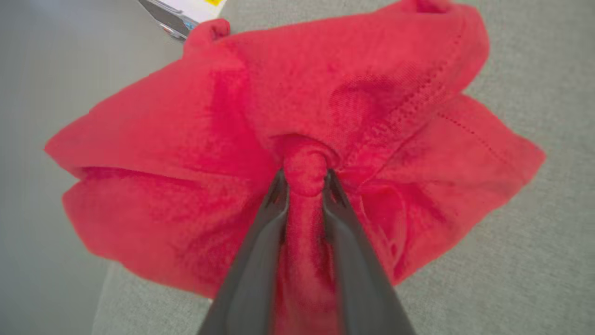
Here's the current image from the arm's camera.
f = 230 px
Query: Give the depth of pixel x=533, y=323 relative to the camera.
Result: Approximately 0.111 m.
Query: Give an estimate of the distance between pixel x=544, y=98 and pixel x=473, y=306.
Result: Approximately 0.128 m.
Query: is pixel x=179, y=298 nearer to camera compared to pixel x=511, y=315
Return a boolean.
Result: False
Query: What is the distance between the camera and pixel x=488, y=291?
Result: Approximately 0.117 m.
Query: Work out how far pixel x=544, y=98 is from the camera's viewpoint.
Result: Approximately 0.129 m.
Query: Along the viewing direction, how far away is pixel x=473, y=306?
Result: Approximately 0.117 m.
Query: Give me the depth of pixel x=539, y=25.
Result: Approximately 0.138 m.
